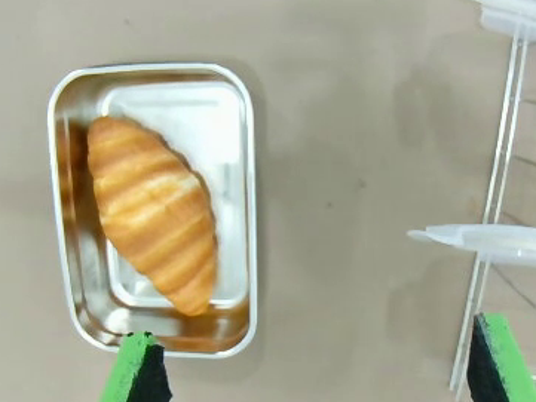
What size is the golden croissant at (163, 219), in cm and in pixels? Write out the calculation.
Actual span ≈ 12.6 cm
Endpoints: (87, 138), (215, 275)
Span in the image = √((215 - 87)² + (275 - 138)²) = 187 px
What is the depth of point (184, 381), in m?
0.41
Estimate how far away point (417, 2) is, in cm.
33.0
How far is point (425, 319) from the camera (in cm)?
38.7
